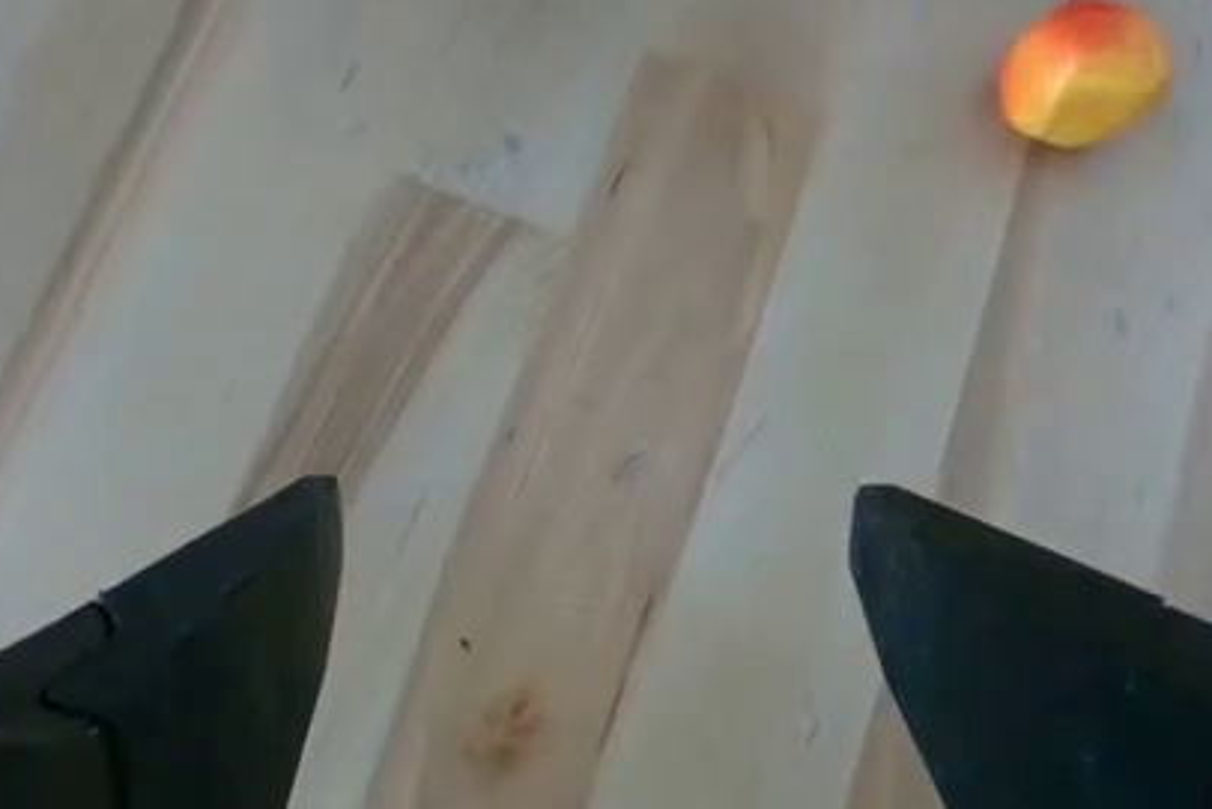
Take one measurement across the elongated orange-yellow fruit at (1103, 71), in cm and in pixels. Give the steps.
Actual size ~ 2.9 cm
Opposite edges: (1026, 31), (1161, 101)
Size in pixels = sqrt((1161 - 1026)**2 + (101 - 31)**2) = 152 px
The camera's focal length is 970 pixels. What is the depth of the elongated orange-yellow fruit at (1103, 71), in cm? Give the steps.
Distance = focal length * actual size / size in pixels = 970 * 2.9 / 152 = 18.5 cm
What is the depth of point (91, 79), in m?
0.214
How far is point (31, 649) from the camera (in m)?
0.067
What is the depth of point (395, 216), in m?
0.207
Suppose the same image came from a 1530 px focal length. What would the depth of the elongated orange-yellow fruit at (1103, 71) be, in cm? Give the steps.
Distance = focal length * actual size / size in pixels = 1530 * 2.9 / 152 = 29.2 cm
